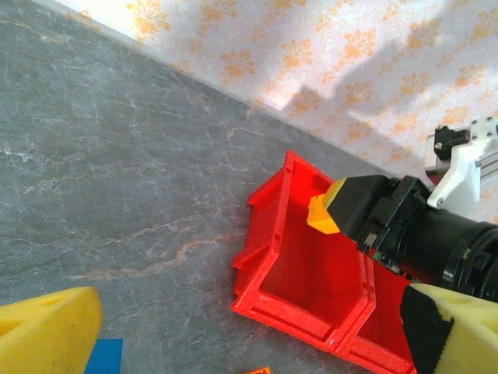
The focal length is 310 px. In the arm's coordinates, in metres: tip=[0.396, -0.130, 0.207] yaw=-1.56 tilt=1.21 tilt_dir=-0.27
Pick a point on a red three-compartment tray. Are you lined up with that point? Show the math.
Red three-compartment tray: pixel (305, 282)
Where the gripper would land if lowered vertically: (109, 366)
Gap right in the picture ≈ 0.210 m
Gap up in the picture ≈ 0.108 m
Picture right, in the arm's axes = (cos(yaw), sin(yaw)) = (cos(-1.56), sin(-1.56)) = (0.011, -1.000)
Picture up, in the arm's axes = (-sin(yaw), cos(yaw)) = (1.000, 0.011)
Move = gap right * picture right + gap up * picture up = 0.210 * (0.011, -1.000) + 0.108 * (1.000, 0.011) = (0.110, -0.209) m
Goal = tip + move = (0.396, -0.130) + (0.110, -0.209) = (0.506, -0.339) m
Distance to move = sqrt(0.110^2 + (-0.209)^2) = 0.236 m
Lined up (within 0.02 m)? 0.236 >= 0.02, so no
